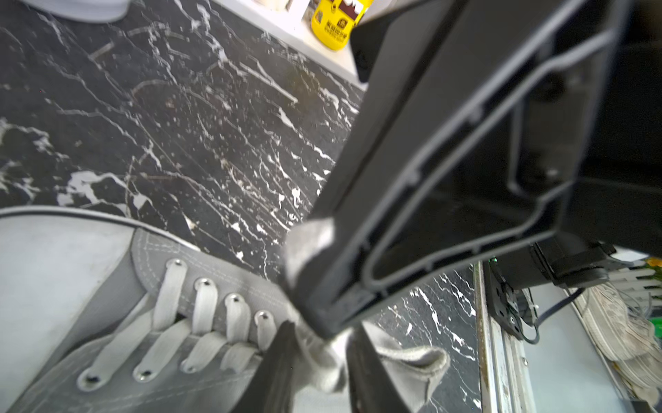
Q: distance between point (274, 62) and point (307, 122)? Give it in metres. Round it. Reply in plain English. Best guess: 0.10 m.
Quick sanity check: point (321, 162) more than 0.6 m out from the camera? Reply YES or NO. NO
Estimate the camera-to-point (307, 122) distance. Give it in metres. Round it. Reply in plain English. Looks like 0.30 m.
